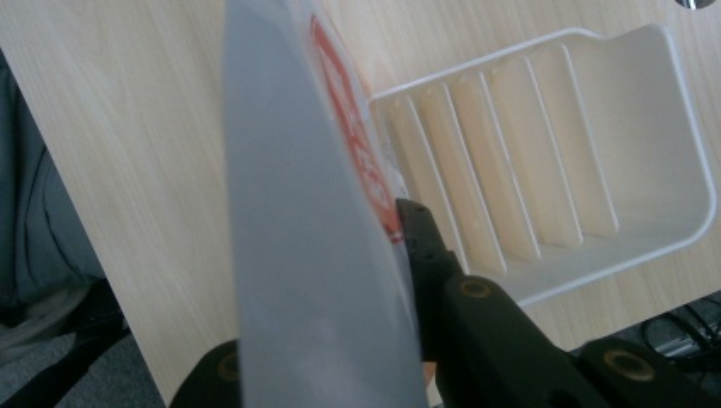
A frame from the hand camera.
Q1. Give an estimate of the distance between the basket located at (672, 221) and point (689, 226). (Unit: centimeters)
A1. Roughly 1.0 cm

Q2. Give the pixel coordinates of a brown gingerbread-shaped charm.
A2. I can't tell, because I don't see any brown gingerbread-shaped charm.

